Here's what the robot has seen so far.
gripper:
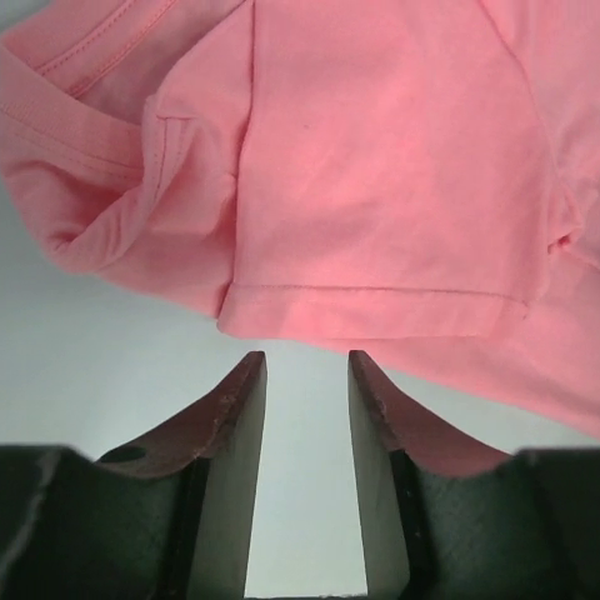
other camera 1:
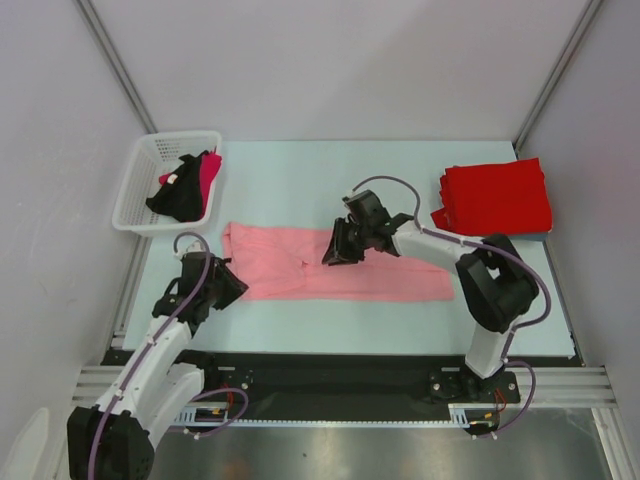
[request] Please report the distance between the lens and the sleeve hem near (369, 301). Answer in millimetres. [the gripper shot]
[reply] Estimated at 221 mm.
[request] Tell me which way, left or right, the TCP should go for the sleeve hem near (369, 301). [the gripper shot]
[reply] Pretty sure it's right.
